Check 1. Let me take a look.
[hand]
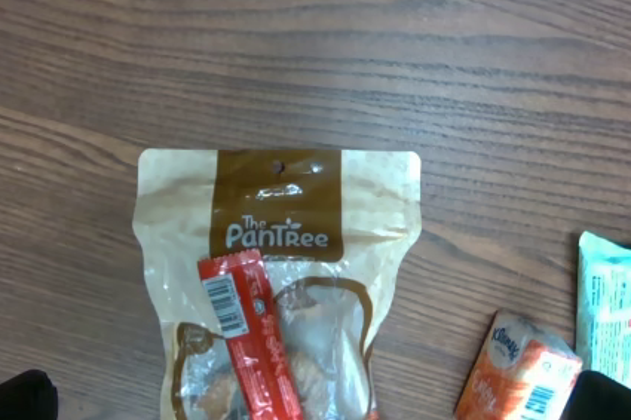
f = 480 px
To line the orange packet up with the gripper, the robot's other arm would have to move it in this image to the left.
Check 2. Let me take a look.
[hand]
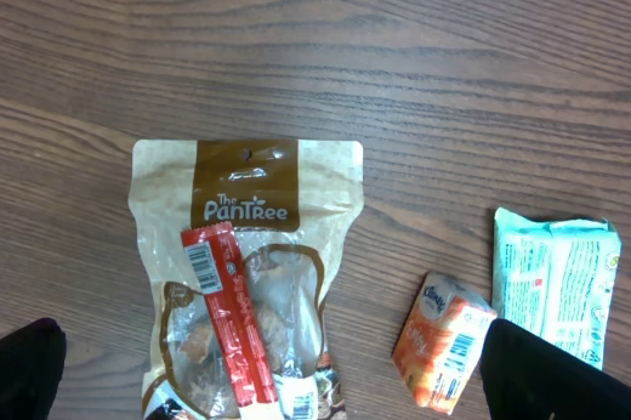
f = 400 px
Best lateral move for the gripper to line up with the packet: right.
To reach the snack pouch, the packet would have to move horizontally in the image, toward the left.
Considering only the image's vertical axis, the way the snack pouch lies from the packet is up.
